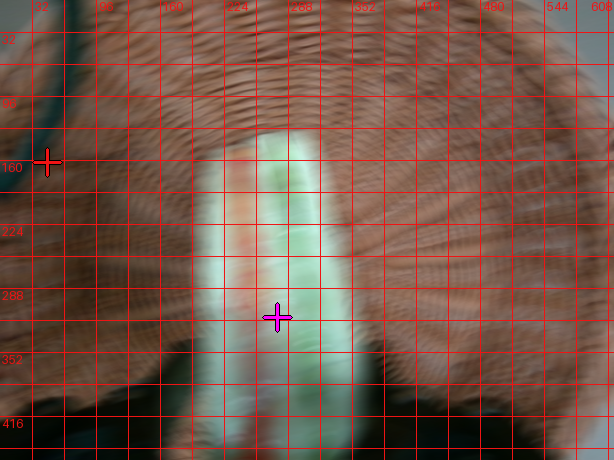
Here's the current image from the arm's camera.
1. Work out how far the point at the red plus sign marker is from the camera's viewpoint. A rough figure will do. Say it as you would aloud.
one hundred seventy millimetres
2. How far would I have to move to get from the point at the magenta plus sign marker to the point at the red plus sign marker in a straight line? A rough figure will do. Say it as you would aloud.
one hundred thirty millimetres
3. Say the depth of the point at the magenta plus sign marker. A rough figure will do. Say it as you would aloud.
one hundred thirty-seven millimetres
